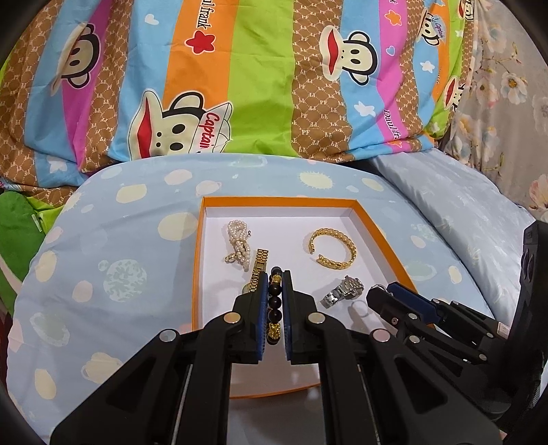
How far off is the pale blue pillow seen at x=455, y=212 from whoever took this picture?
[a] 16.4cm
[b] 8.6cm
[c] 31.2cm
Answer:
c
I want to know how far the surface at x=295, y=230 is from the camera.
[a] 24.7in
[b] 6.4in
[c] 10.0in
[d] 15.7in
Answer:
c
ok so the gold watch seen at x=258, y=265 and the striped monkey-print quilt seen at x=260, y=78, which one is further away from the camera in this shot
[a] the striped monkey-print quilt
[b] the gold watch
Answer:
a
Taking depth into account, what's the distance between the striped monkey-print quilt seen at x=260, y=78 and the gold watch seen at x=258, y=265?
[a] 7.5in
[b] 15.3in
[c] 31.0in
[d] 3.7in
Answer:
b
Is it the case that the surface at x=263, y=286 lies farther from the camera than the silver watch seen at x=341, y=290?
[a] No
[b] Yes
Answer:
a
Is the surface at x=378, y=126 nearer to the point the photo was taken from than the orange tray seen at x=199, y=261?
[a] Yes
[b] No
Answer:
b
